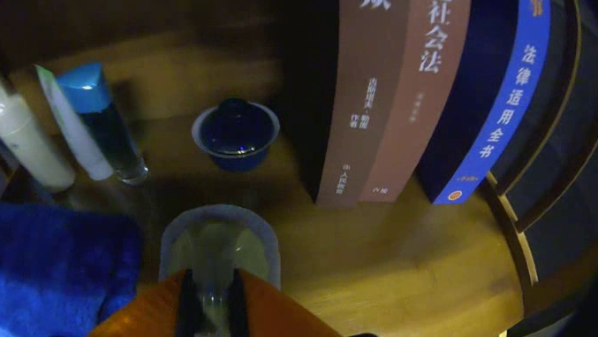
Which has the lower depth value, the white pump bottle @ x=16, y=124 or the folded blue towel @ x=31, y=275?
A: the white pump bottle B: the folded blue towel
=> B
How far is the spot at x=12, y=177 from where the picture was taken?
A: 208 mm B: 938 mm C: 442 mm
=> A
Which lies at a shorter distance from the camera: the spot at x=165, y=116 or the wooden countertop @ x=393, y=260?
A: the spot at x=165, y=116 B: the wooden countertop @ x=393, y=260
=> B
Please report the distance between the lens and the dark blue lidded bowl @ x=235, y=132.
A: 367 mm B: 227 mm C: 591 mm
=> B
